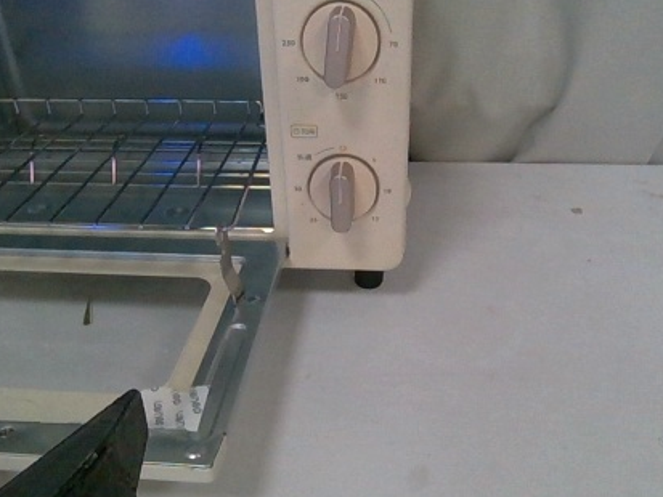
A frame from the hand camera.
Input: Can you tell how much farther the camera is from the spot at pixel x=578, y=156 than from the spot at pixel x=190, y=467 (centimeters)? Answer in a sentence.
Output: Subtracting the depth of the spot at pixel x=190, y=467 from that of the spot at pixel x=578, y=156 gives 32.3 cm.
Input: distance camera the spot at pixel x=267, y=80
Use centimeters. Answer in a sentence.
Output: From where the picture was taken, the spot at pixel x=267, y=80 is about 31.1 cm away.
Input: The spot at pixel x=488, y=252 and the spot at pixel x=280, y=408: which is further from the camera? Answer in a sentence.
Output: Ranking the spot at pixel x=488, y=252 and the spot at pixel x=280, y=408 by depth, the farther comes out as the spot at pixel x=488, y=252.
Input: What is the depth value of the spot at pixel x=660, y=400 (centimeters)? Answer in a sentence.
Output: In this image, the depth of the spot at pixel x=660, y=400 is roughly 30.9 cm.
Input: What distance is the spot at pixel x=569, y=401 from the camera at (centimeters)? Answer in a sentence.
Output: Measured from the camera, the spot at pixel x=569, y=401 is 30.8 cm away.
